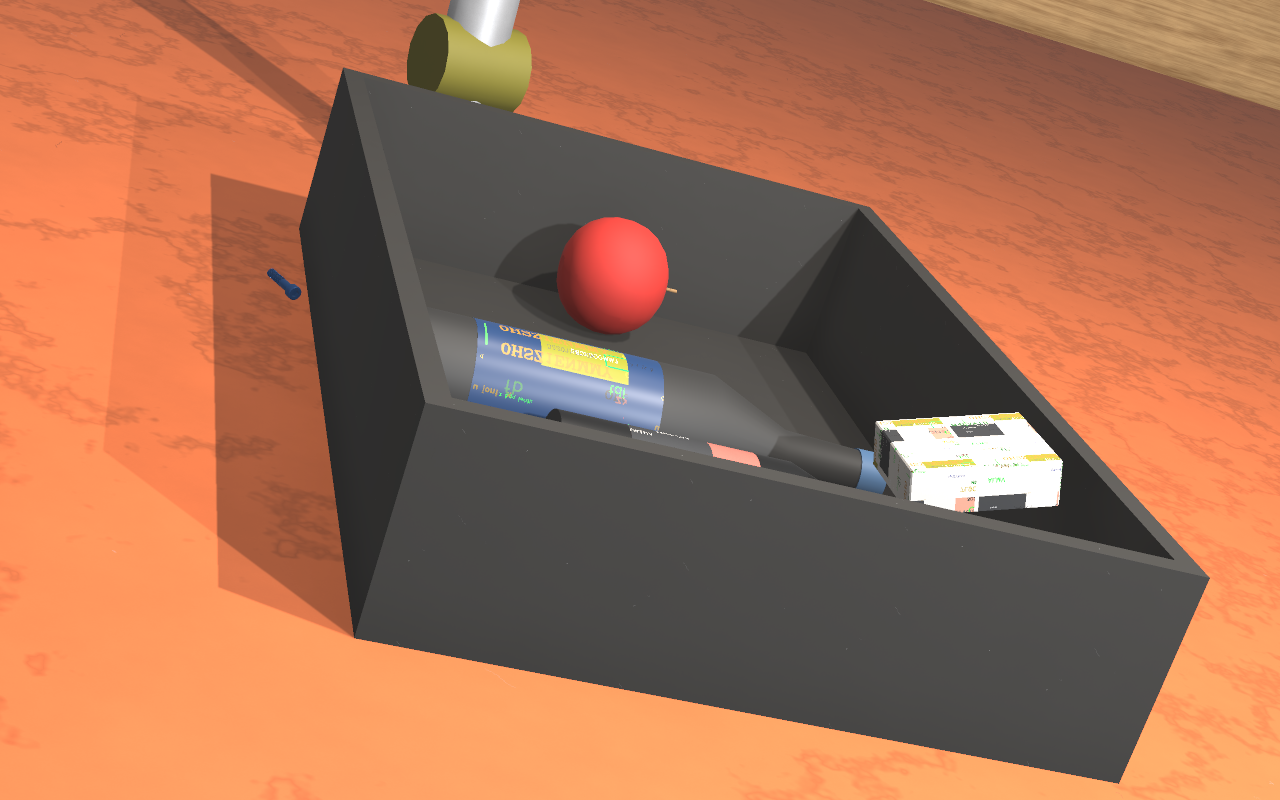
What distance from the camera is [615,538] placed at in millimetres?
1005

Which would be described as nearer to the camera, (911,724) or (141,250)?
(911,724)

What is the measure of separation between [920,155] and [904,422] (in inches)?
54.28

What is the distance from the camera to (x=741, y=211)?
1585mm

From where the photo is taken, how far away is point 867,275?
155.5 centimetres

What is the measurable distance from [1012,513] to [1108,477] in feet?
0.312

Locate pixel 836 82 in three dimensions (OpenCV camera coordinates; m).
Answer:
(0.254, -0.410, 2.825)

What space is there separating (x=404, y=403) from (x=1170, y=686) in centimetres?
50.8

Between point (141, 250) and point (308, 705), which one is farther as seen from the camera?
point (141, 250)

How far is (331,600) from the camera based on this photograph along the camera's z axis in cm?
102.8

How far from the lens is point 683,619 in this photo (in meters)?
1.028

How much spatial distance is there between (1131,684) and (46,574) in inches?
20.70

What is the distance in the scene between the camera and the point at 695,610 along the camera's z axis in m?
1.027

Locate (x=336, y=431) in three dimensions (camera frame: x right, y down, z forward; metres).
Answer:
(-0.164, 0.017, 1.181)

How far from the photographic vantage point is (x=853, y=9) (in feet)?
11.588

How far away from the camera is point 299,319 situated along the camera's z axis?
1.370 m

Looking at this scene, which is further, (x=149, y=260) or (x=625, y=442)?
(x=149, y=260)
